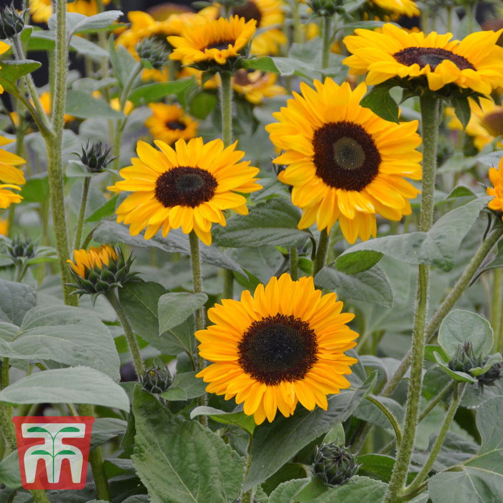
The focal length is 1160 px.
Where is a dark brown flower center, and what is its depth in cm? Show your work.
Location: (431, 57)
Opposite edges: (393, 54), (474, 66)
Apparent span = √((474 − 393)² + (66 − 54)²) = 82 px
Real span ≈ 7.4 cm
Distance = focal length × real span ÷ apparent span = 1160 × 7.4 ÷ 82 = 104.7 cm
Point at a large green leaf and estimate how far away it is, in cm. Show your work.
Location: (418, 243)
Opposite edges: (337, 268), (486, 204)
Apparent span = √((486 − 337)² + (268 − 204)²) = 162 px
Real span ≈ 13.4 cm
Distance = focal length × real span ÷ apparent span = 1160 × 13.4 ÷ 162 = 96.0 cm
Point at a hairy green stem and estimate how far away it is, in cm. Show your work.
Location: (439, 437)
Opposite edges: (412, 490), (464, 385)
Apparent span = √((464 − 412)² + (490 − 385)²) = 117 px
Real span ≈ 10.7 cm
Distance = focal length × real span ÷ apparent span = 1160 × 10.7 ÷ 117 = 106.1 cm
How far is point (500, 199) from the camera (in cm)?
102.9
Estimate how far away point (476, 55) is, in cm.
107.8
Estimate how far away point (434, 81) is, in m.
0.995
